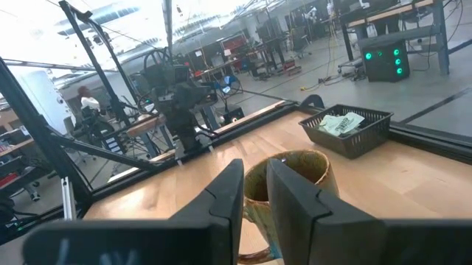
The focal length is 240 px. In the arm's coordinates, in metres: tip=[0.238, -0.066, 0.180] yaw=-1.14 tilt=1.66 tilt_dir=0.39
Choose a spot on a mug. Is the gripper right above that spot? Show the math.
Mug: at (307, 161)
Where the gripper would land: below the image
Offset right in the image ≈ 0.048 m
Offset up in the image ≈ 0.165 m
Image right, in the arm's axes = (cos(yaw), sin(yaw)) = (cos(-1.14), sin(-1.14)) = (0.418, -0.909)
Image up, in the arm's axes = (-sin(yaw), cos(yaw)) = (0.909, 0.418)
Move = offset right * image right + offset up * image up = 0.048 * (0.418, -0.909) + 0.165 * (0.909, 0.418) = (0.170, 0.025) m
Target = tip + move = (0.238, -0.066) + (0.170, 0.025) = (0.408, -0.041) m
Distance to move = sqrt(0.170^2 + 0.025^2) = 0.172 m
Lined up (within 0.02 m)? 0.172 >= 0.02, so no
